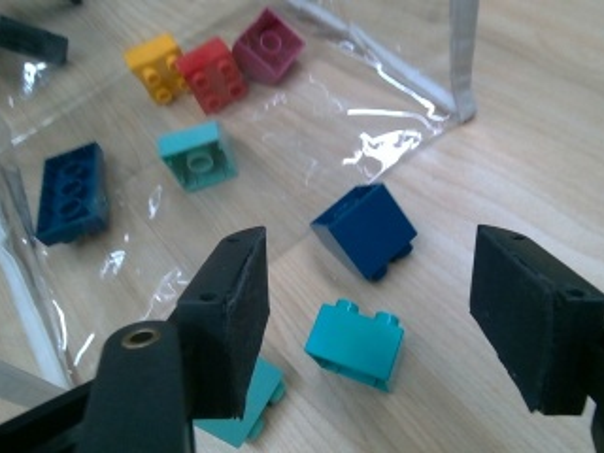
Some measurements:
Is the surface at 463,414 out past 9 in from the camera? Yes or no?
No
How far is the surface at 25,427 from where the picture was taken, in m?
About 0.064 m from the camera.
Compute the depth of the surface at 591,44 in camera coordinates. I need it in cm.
Around 22.4 cm.
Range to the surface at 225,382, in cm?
Depth: 7.4 cm.
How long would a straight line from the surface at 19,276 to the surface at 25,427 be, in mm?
Approximately 198 mm.
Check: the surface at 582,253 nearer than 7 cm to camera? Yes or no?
No
